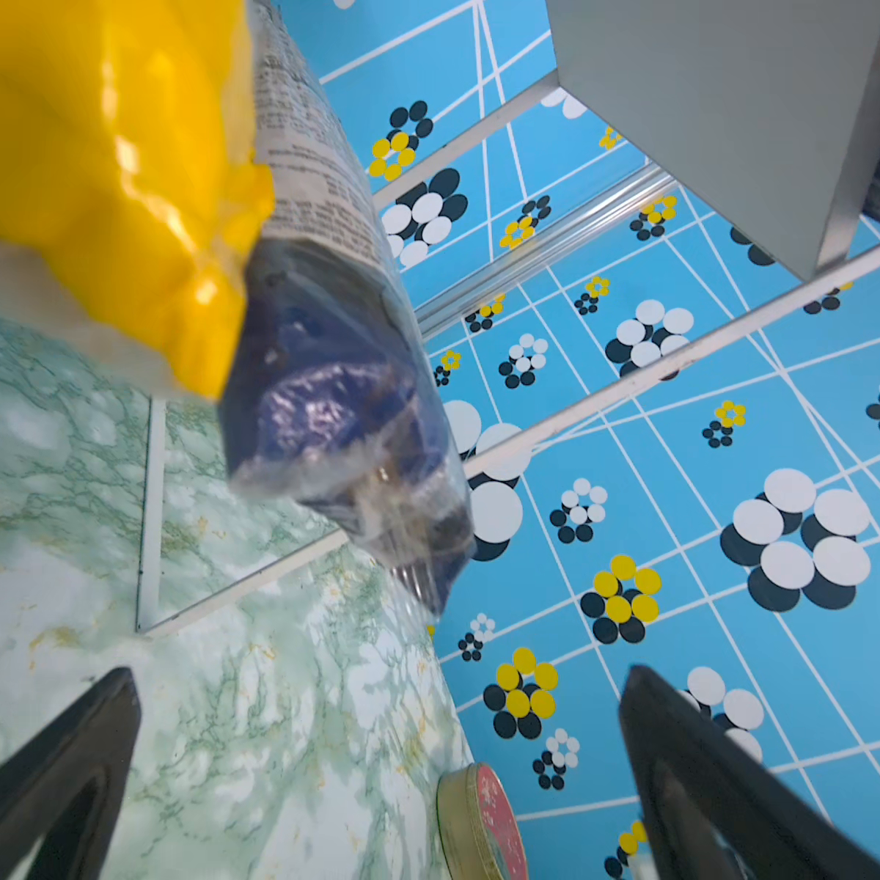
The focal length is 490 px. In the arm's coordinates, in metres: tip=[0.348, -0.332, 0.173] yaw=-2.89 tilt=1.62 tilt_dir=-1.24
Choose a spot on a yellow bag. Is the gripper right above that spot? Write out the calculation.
Yellow bag: pixel (70, 152)
Where the gripper would land: left of the picture
Gap right in the picture ≈ -0.083 m (as if seen from straight overhead; perspective puts the point's pixel right of the landing spot)
Gap up in the picture ≈ -0.032 m
Picture right, in the arm's axes = (cos(yaw), sin(yaw)) = (cos(-2.89), sin(-2.89)) = (-0.969, -0.249)
Picture up, in the arm's axes = (-sin(yaw), cos(yaw)) = (0.249, -0.969)
Move = gap right · picture right + gap up · picture up = -0.083 · (-0.969, -0.249) + (-0.032) · (0.249, -0.969) = (0.072, 0.052) m
Target = tip + move = (0.348, -0.332) + (0.072, 0.052) = (0.420, -0.280) m
Length of the move = √(0.072² + 0.052²) = 0.089 m
Lined up (within 0.02 m)? 0.089 ≥ 0.02, so no
